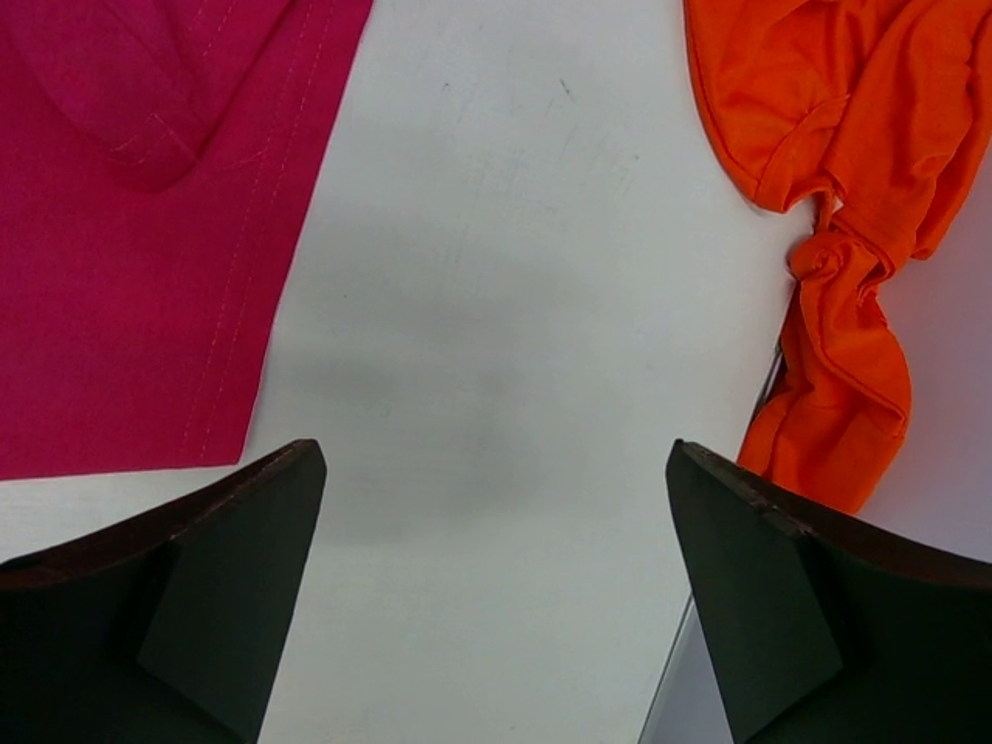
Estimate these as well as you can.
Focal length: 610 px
The camera sees the magenta t-shirt at (140, 233) at a depth of 19.2 cm.
Straight-line range from the fingertips to the orange t-shirt at (837, 157): 28.3 cm.
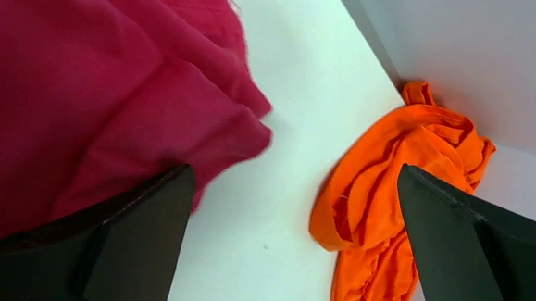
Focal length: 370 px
The camera sees the magenta t-shirt at (102, 75) at a depth of 11.9 cm.
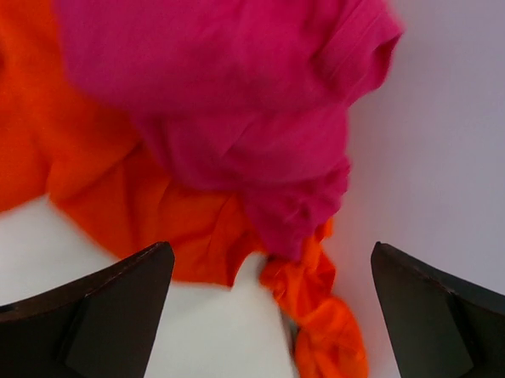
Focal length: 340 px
The camera sees the crumpled orange t-shirt at (128, 195) at a depth of 21.6 cm.
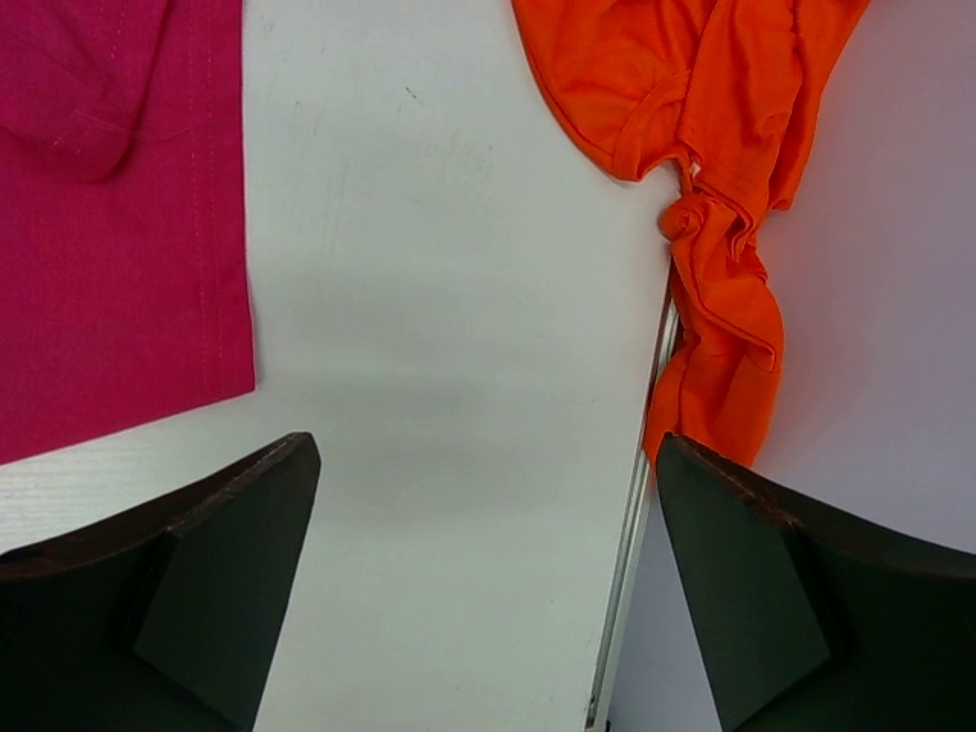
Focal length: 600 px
The camera sees the orange t-shirt at (687, 92) at a depth of 34.4 cm.
